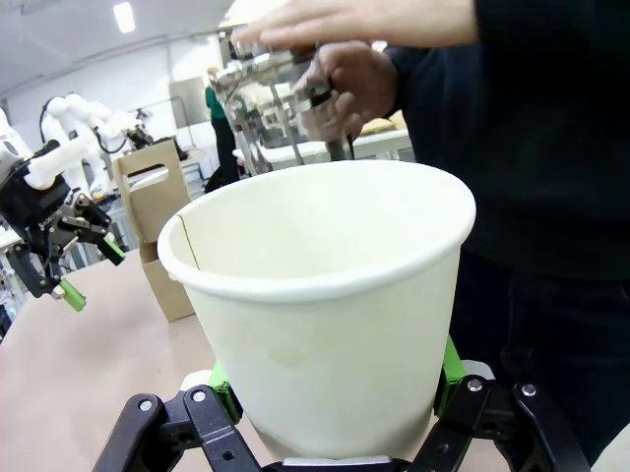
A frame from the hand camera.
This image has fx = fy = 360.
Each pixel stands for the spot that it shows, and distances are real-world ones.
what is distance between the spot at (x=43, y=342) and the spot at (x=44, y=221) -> 25.5 cm
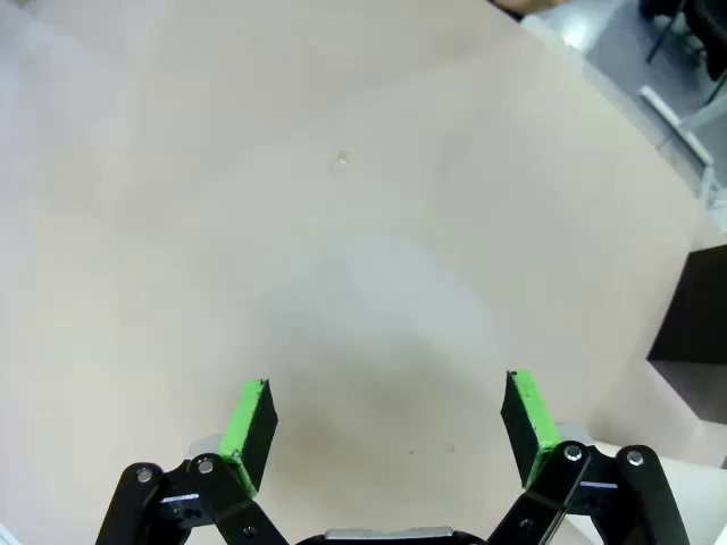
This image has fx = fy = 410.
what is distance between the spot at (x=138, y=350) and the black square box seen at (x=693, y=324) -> 39.3 cm
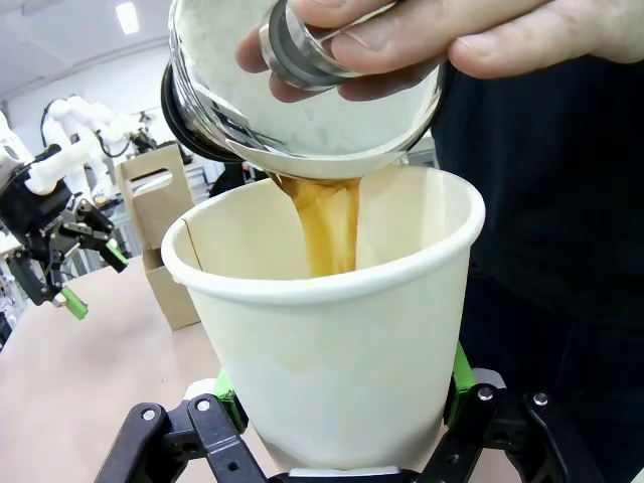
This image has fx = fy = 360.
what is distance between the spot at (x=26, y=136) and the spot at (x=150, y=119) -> 219.8 cm
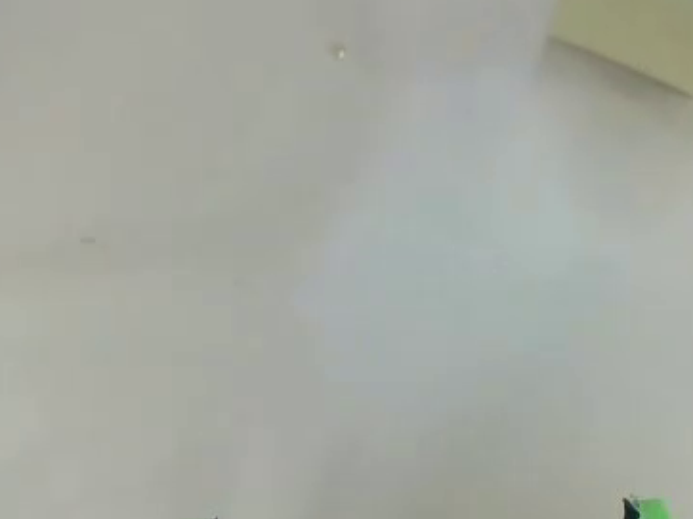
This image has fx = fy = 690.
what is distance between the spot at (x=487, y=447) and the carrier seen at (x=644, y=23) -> 20.7 cm
